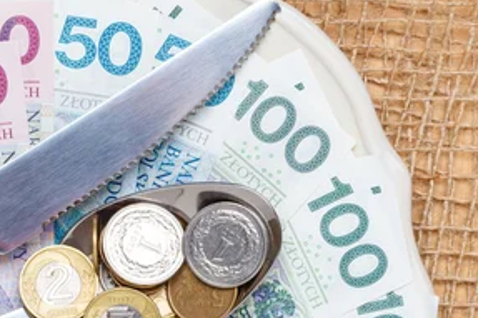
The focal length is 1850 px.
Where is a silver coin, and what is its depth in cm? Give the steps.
Position in the image: (225, 243)
Edges: (204, 280), (248, 208)
Apparent span = √((248 - 204)² + (280 - 208)²) = 84 px
Physical span ≈ 2.3 cm
Distance = focal length × physical span / apparent span = 1850 × 2.3 / 84 = 50.7 cm
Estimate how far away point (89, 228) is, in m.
0.52
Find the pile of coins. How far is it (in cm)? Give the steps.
Position in the image: (147, 278)
Edges: (30, 312), (267, 242)
Apparent span = √((267 - 30)² + (312 - 242)²) = 247 px
Physical span ≈ 6.8 cm
Distance = focal length × physical span / apparent span = 1850 × 6.8 / 247 = 50.9 cm
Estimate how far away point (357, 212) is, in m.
0.52
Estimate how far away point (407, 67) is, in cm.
53.5
